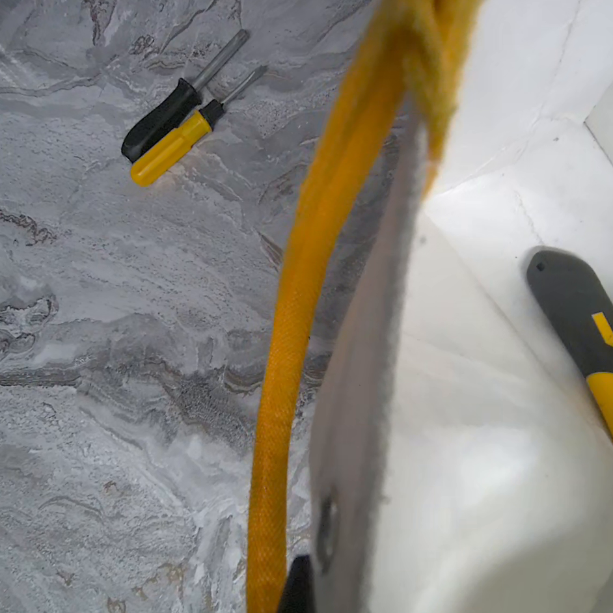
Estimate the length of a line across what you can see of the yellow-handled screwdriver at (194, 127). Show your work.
Physical size ~ 14.0 cm
Edge pixels: (134, 181), (265, 66)
Size in the image = sqrt((265 - 134)**2 + (181 - 66)**2) = 174 px
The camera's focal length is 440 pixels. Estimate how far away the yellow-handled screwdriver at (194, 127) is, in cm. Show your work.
Depth = focal length * physical size / size in the image = 440 * 14.0 / 174 = 35.4 cm
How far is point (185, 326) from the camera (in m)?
0.330
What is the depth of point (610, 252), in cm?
27.1
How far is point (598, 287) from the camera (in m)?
0.257
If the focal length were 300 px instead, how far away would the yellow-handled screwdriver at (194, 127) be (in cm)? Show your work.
Depth = focal length * physical size / size in the image = 300 * 14.0 / 174 = 24.1 cm
